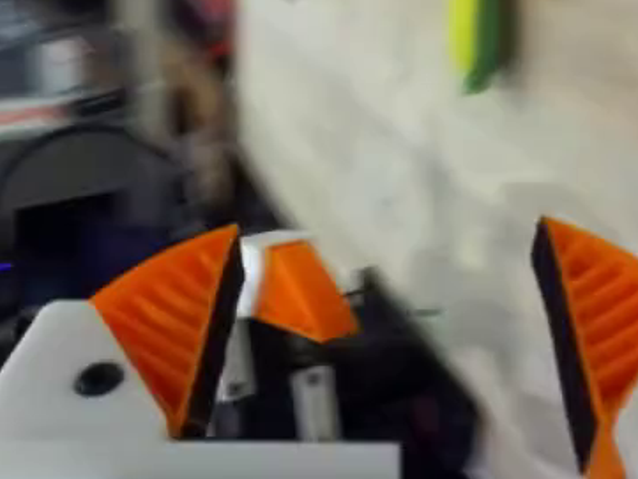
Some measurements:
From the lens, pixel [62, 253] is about 193.2 centimeters away.
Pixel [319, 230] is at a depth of 73.0 centimeters.
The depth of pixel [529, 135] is 37.6 centimeters.
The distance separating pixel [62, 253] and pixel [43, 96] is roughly 211.4 centimeters.
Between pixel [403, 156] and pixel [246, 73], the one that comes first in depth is pixel [403, 156].
